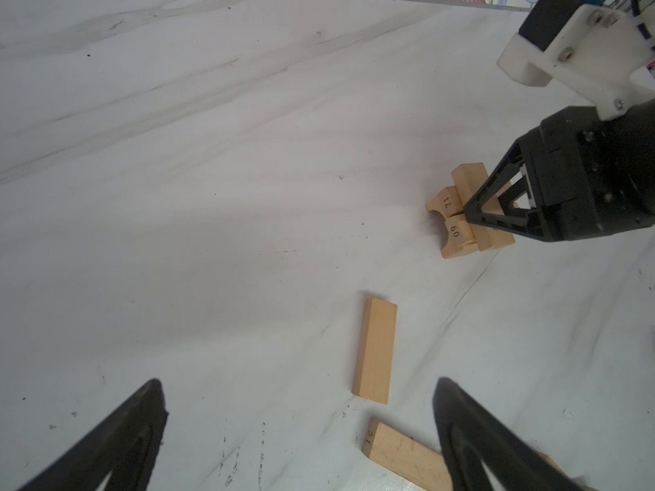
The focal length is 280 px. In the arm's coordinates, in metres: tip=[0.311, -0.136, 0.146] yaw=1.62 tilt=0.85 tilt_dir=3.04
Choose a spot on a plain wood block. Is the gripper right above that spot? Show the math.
Plain wood block: at (469, 176)
Spot straight below the gripper: (267, 373)
Gap right in the image: about 0.172 m
Gap up in the image: about 0.152 m
Image right, in the arm's axes = (cos(yaw), sin(yaw)) = (cos(1.62), sin(1.62)) = (-0.049, 0.999)
Image up, in the arm's axes = (-sin(yaw), cos(yaw)) = (-0.999, -0.049)
Move = gap right * image right + gap up * image up = 0.172 * (-0.049, 0.999) + 0.152 * (-0.999, -0.049) = (-0.160, 0.164) m
New position = tip + move = (0.311, -0.136) + (-0.160, 0.164) = (0.151, 0.028) m
Length of the move = sqrt((-0.160)^2 + 0.164^2) = 0.229 m
Lined up (within 0.02 m)? 0.229 >= 0.02, so no
